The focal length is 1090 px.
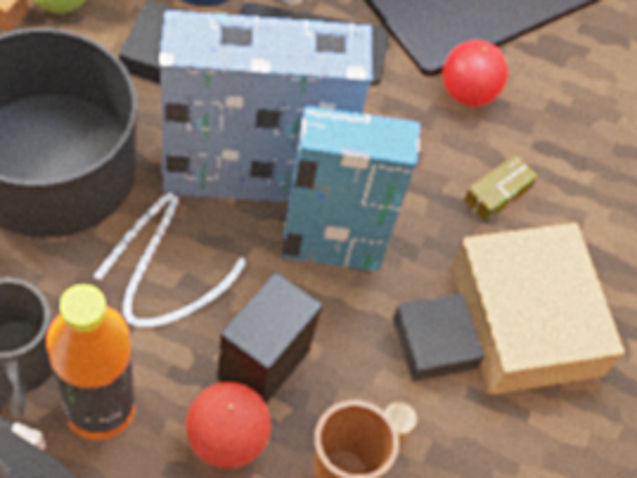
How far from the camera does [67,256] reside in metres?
0.996

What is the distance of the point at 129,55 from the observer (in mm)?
1085

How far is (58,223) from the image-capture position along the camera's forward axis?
3.224 feet

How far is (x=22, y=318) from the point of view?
3.109 feet

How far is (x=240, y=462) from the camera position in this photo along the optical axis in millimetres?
878

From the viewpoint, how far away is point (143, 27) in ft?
3.625

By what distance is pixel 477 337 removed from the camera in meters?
0.971

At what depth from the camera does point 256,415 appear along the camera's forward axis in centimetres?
87.7

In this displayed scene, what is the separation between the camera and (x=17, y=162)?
1036 mm
